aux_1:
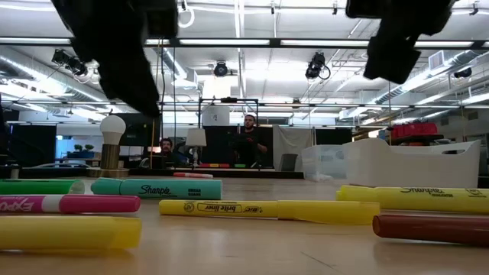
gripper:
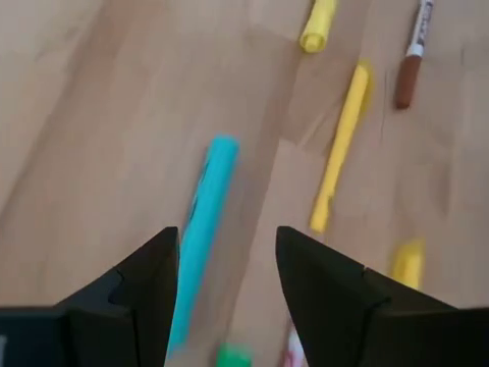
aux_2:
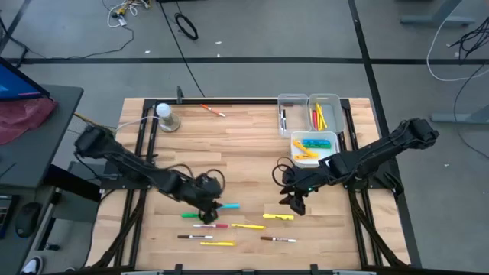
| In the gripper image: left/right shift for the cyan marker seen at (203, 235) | Left 9 mm |
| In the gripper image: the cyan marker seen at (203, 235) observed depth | 184 mm |
